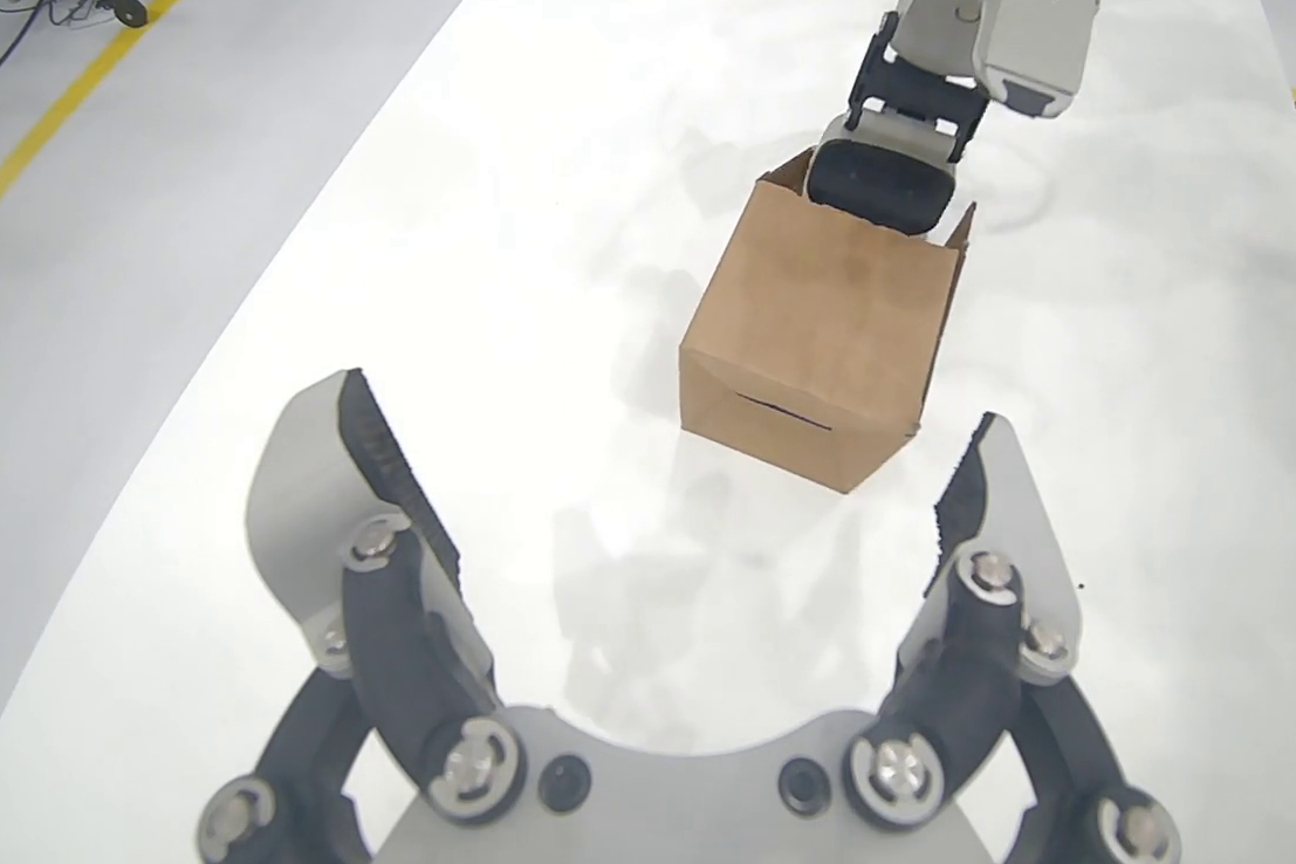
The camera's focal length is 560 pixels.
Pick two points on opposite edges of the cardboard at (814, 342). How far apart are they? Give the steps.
Real size ≈ 10.4 cm
Edges: (772, 463), (859, 219)
Size in the image = sqrt((859 - 772)^2 + (463 - 219)^2) = 259 px
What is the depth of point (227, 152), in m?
1.159
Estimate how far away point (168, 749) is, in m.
0.191
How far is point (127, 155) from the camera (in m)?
1.165
